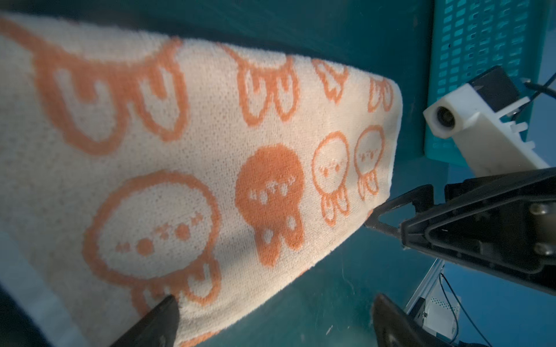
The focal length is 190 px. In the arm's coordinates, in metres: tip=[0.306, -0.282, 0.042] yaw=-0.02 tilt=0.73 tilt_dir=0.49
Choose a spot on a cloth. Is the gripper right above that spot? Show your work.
Cloth: at (197, 162)
Going straight down, the gripper lands at: (248, 270)
Error right in the image ~ -0.024 m
Error up in the image ~ 0.059 m
Image right, in the arm's axes = (cos(yaw), sin(yaw)) = (cos(-0.02), sin(-0.02)) = (1.000, -0.020)
Image up, in the arm's axes = (-sin(yaw), cos(yaw)) = (0.020, 1.000)
Move = error right * image right + error up * image up = -0.024 * (1.000, -0.020) + 0.059 * (0.020, 1.000) = (-0.023, 0.059) m
Target = tip + move = (0.306, -0.282) + (-0.023, 0.059) = (0.283, -0.223) m
Distance to move = sqrt((-0.023)**2 + 0.059**2) = 0.063 m
Lined up (within 0.02 m)? 0.063 >= 0.02, so no
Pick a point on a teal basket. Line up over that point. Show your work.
Teal basket: at (485, 33)
Going straight down, the gripper lands at: (248, 270)
Error right in the image ~ 0.299 m
Error up in the image ~ 0.195 m
Image right, in the arm's axes = (cos(yaw), sin(yaw)) = (cos(-0.02), sin(-0.02)) = (1.000, -0.020)
Image up, in the arm's axes = (-sin(yaw), cos(yaw)) = (0.020, 1.000)
Move = error right * image right + error up * image up = 0.299 * (1.000, -0.020) + 0.195 * (0.020, 1.000) = (0.303, 0.189) m
Target = tip + move = (0.306, -0.282) + (0.303, 0.189) = (0.609, -0.093) m
Distance to move = sqrt(0.303**2 + 0.189**2) = 0.357 m
Lined up already (within 0.02 m)? 0.357 >= 0.02, so no
